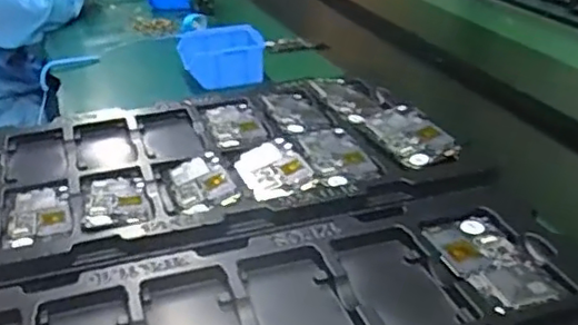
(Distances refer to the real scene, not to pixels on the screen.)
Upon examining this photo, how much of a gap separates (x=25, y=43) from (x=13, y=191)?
808 millimetres

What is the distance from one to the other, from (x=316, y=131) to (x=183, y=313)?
1.132 feet

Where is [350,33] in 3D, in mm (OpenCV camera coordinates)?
(181, -380, 2043)

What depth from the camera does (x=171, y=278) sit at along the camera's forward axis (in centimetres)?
54.6

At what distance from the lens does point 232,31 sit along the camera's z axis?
115.2 cm

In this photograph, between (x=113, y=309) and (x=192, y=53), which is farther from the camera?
(x=192, y=53)

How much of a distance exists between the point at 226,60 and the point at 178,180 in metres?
0.383

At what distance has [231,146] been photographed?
0.800m

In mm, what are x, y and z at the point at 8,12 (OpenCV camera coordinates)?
(-595, -318, 1390)

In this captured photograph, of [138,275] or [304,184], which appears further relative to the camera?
[304,184]

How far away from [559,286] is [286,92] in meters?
0.492

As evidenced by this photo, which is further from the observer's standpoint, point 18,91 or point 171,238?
point 18,91

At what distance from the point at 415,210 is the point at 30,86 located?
44.71 inches

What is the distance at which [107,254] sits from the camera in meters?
0.602

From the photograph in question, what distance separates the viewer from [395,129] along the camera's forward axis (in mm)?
806

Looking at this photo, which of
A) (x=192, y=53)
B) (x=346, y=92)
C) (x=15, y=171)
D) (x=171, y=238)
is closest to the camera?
(x=171, y=238)

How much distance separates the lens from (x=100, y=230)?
630 mm

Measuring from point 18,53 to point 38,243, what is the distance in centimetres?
95.3

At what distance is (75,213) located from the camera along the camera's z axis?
2.197 feet

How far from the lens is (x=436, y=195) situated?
2.199 ft

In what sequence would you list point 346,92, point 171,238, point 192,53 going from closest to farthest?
point 171,238 < point 346,92 < point 192,53

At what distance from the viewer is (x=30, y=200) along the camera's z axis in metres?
0.696

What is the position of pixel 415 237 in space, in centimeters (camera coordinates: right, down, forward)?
(10.9, 6.6, 59.1)
